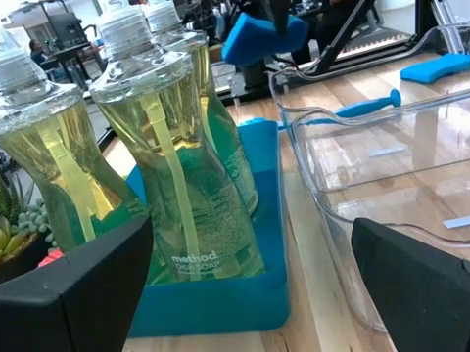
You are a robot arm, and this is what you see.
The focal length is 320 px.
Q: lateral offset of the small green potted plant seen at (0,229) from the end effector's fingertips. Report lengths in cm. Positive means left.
25.7
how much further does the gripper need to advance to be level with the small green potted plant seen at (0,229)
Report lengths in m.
0.200
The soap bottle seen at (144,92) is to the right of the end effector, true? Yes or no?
No.
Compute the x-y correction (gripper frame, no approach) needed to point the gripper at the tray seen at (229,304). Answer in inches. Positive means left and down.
[0.4, 4.3]
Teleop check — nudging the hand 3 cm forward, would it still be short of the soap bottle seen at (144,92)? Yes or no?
Yes.
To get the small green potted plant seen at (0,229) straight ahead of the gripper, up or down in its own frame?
down
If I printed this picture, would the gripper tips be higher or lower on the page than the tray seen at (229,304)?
Higher.
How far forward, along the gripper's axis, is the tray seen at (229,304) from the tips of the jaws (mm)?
90
